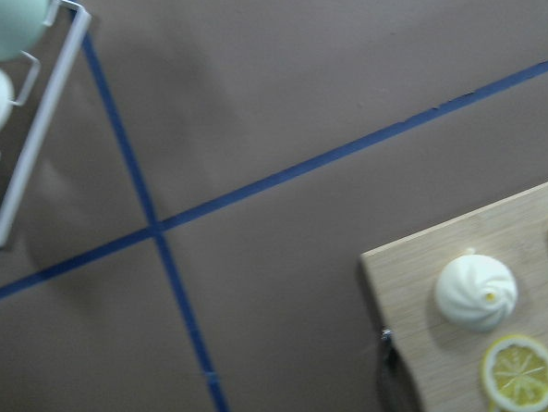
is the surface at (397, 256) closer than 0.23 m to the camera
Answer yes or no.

No.

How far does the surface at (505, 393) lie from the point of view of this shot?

33.0 cm.

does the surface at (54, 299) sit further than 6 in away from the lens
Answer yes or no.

Yes.

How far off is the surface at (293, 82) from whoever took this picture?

38.2 cm.

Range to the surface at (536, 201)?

35.2 cm.

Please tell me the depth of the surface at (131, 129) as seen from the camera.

38.4 cm.

